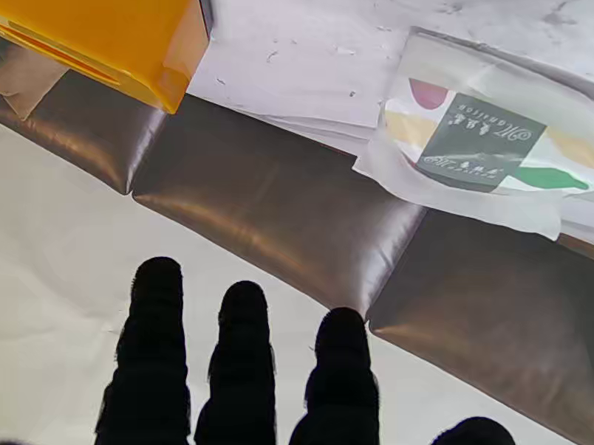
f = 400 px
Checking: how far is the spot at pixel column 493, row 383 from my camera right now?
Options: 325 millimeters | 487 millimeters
487 millimeters
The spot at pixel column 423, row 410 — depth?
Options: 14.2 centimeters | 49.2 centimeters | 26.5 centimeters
49.2 centimeters
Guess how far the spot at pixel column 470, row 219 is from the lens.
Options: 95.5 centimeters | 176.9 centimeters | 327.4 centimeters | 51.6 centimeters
51.6 centimeters
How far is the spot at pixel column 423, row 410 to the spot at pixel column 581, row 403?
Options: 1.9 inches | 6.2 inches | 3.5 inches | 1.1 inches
6.2 inches
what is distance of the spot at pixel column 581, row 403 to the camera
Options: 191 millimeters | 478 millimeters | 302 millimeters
478 millimeters
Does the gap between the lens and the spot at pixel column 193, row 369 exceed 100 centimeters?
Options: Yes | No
No
